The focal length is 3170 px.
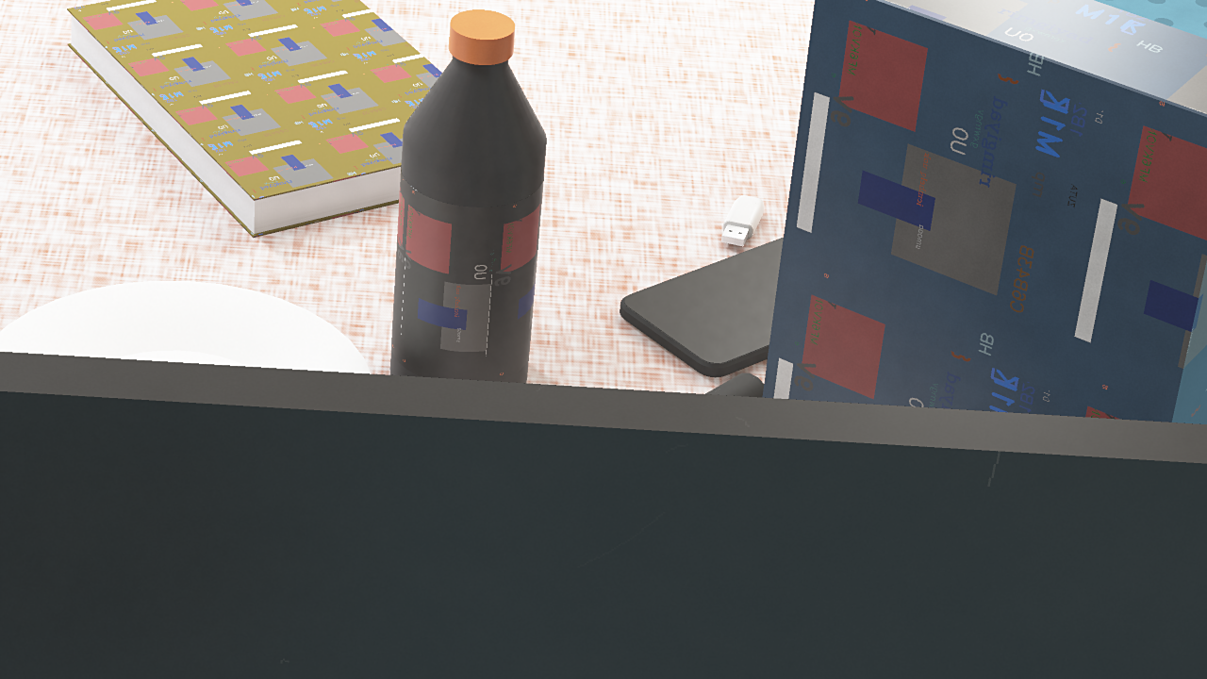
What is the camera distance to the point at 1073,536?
2.991ft

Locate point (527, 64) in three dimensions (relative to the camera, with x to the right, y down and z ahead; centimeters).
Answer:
(-4.4, -15.8, 182.7)

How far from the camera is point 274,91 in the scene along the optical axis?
1.727 m

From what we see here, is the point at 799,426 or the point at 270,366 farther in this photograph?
the point at 270,366

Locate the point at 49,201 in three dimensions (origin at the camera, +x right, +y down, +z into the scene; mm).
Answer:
(-289, -72, 1656)

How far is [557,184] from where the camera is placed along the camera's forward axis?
5.624 feet

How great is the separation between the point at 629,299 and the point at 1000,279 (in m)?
0.358

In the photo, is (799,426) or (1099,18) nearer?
(799,426)

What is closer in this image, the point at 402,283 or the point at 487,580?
the point at 487,580

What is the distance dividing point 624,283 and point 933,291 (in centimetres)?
35.6

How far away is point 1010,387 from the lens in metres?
1.299

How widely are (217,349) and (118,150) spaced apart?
0.210 meters

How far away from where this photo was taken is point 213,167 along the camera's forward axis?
1668 millimetres

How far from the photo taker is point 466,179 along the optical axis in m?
1.454

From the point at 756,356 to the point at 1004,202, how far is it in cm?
33.0

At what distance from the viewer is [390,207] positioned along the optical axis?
1.680m

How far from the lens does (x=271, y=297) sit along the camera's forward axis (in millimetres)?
1560
